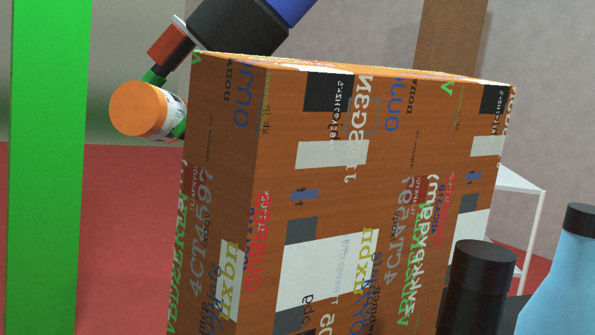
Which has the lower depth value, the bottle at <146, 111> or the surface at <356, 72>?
the surface at <356, 72>
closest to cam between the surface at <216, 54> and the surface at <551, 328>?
the surface at <216, 54>
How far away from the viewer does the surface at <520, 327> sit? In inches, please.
17.6 inches
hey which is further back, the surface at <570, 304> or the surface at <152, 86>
the surface at <152, 86>
